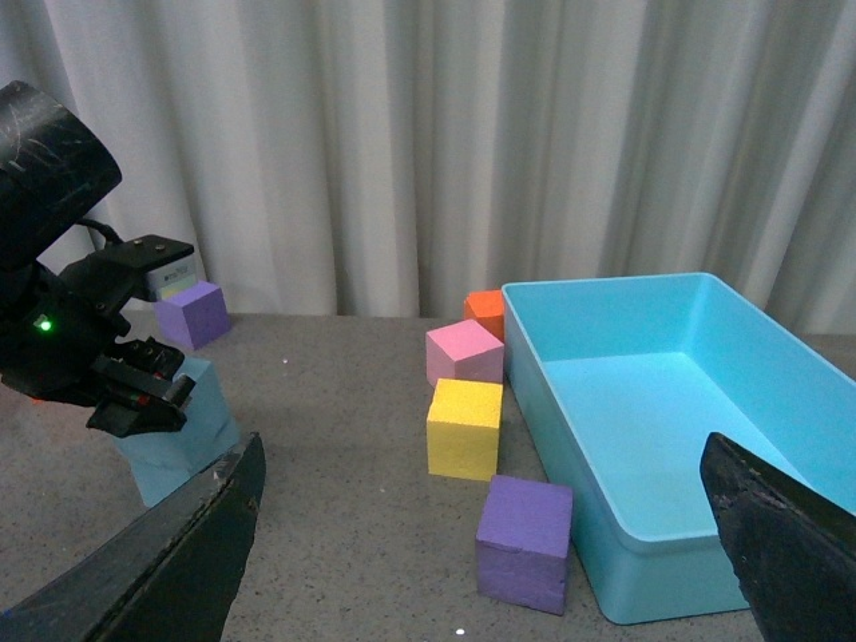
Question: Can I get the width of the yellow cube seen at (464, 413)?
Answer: A grasp on the yellow cube seen at (464, 413) requires a jaw opening of about 0.058 metres.

